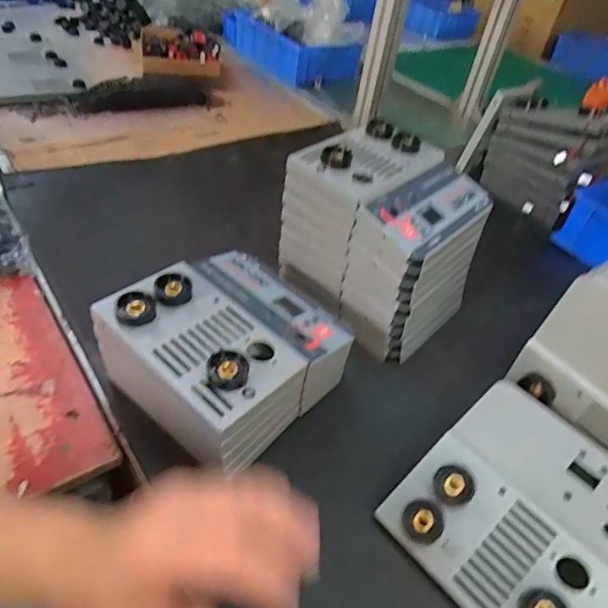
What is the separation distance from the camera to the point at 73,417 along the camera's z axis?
1.479 ft

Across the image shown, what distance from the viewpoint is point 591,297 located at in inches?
15.39

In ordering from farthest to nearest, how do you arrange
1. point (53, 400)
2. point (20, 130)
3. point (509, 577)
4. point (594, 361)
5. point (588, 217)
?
point (20, 130) > point (588, 217) > point (53, 400) > point (594, 361) > point (509, 577)

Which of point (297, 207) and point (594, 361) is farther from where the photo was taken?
point (297, 207)

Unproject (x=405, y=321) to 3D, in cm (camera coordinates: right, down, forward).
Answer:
(10.1, 1.7, 48.4)

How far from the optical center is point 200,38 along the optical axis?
40.83 inches

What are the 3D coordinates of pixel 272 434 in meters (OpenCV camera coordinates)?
(-0.027, 0.110, 0.410)

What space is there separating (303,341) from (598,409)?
0.824 feet

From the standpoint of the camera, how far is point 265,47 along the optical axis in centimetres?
120.5

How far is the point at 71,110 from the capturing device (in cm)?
85.2

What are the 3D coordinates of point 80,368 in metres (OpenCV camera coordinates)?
(-0.220, 0.064, 0.480)

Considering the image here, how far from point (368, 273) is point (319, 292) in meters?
0.08

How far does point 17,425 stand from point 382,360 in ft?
1.15

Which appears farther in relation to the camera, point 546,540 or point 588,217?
point 588,217

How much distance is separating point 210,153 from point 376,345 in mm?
480

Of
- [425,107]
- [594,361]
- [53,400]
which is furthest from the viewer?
[425,107]

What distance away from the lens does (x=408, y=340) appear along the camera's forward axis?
51.4cm

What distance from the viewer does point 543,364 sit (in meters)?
0.43

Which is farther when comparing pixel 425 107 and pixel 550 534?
pixel 425 107

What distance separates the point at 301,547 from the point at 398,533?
156 mm

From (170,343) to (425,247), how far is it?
0.24m

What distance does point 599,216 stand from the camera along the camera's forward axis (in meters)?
0.70

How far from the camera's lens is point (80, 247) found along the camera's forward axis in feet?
2.40
